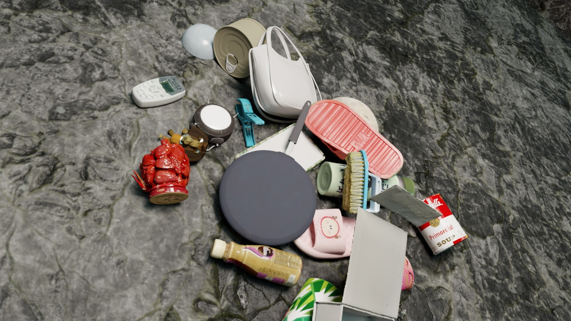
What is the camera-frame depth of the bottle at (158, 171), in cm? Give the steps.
Edge pixels: (163, 138), (163, 204)
True size across the view ≈ 12.3 cm
Size in pixels = 204 - 138 = 66 px
Focal length ≈ 410 px
Depth = focal length · true size / size in pixels = 410 · 12.3 / 66 = 76.4 cm
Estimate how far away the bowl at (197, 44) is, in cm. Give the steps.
Edge pixels: (201, 23), (201, 59)
True size across the view ≈ 9.0 cm
Size in pixels = 59 - 23 = 36 px
Depth = focal length · true size / size in pixels = 410 · 9.0 / 36 = 102.5 cm
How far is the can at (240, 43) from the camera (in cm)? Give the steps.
Edge pixels: (252, 18), (231, 76)
True size across the view ≈ 14.9 cm
Size in pixels = √((252 - 231)² + (76 - 18)²) = 62 px
Depth = focal length · true size / size in pixels = 410 · 14.9 / 62 = 98.5 cm
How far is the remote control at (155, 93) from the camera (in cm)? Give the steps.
Edge pixels: (132, 98), (184, 85)
True size across the view ≈ 11.7 cm
Size in pixels = √((184 - 132)² + (98 - 85)²) = 54 px
Depth = focal length · true size / size in pixels = 410 · 11.7 / 54 = 88.8 cm
